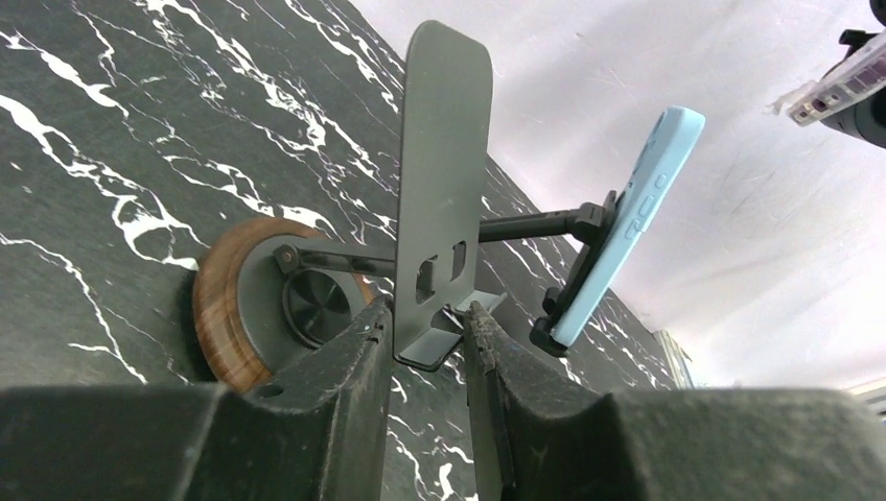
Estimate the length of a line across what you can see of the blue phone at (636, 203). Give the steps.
Actual size ≈ 14.6 cm
Edge pixels: (558, 343), (689, 110)
Size in pixels = √((689 − 558)² + (343 − 110)²) = 267 px
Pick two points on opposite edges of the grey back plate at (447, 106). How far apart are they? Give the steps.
Actual size ≈ 10.2 cm
Edge pixels: (433, 370), (451, 29)
Size in pixels = √((451 − 433)² + (370 − 29)²) = 341 px
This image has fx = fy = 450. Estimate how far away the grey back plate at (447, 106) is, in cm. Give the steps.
Depth = focal length × actual size ÷ size in pixels = 450 × 10.2 ÷ 341 = 13.5 cm
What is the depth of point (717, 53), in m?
0.472
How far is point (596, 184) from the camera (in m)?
0.569
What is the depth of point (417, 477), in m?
0.207
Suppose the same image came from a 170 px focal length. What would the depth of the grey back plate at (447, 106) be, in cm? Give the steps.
Depth = focal length × actual size ÷ size in pixels = 170 × 10.2 ÷ 341 = 5.1 cm
